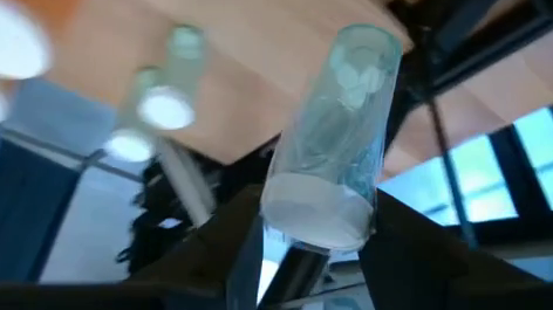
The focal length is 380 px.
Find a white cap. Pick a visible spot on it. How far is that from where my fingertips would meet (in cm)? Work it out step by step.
Where the fingertips would meet: at (317, 198), depth ≈ 10.9 cm
White cap: at (313, 208), depth ≈ 8.6 cm
Ahead = object depth - fingertip depth = 8.6 - 10.9 = -2.3 cm
Right of the fingertips ≈ -0.3 cm
Down from the fingertips ≈ -0.1 cm
Distance = √(ahead² + right² + down²) = √((-2.3)² + (-0.3)² + (-0.1)²) = 2.3 cm
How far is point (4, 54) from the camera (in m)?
0.167
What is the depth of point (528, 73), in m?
0.297
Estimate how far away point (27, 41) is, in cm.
16.1
